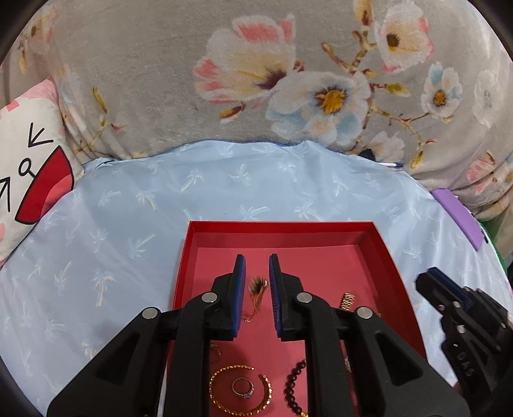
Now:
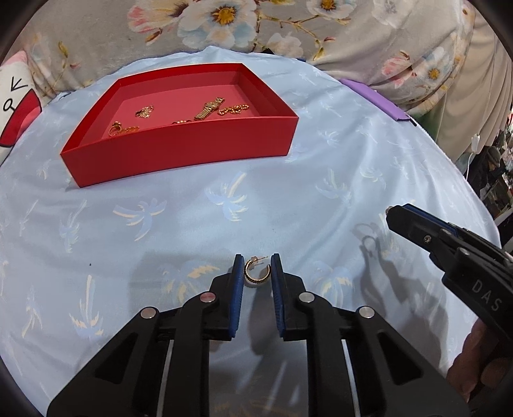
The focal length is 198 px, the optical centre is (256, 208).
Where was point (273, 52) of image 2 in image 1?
[374, 155]
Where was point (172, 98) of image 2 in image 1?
hidden
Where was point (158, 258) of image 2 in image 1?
out of view
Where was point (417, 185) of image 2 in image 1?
out of view
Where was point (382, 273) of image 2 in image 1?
out of view
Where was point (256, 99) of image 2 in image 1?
[390, 308]
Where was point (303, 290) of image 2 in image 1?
on the gripper
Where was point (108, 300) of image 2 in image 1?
out of view
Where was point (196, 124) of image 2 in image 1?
out of view
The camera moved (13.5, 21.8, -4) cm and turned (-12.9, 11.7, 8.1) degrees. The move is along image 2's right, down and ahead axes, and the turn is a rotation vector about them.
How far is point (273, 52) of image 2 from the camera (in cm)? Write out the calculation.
Match in image 1: (374, 155)
Lens distortion: too large to triangulate
Estimated depth ≈ 48.0 cm
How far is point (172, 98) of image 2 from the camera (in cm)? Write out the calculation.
Match in image 1: hidden, so can't triangulate
Estimated depth ≈ 27.6 cm
